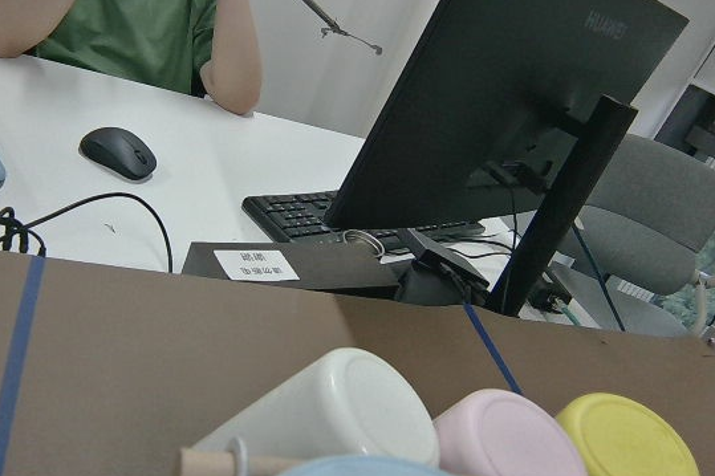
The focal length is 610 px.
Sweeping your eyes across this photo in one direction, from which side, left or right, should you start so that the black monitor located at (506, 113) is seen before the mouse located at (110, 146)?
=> right
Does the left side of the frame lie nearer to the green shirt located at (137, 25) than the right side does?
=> yes
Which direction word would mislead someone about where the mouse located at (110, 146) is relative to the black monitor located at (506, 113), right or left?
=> right
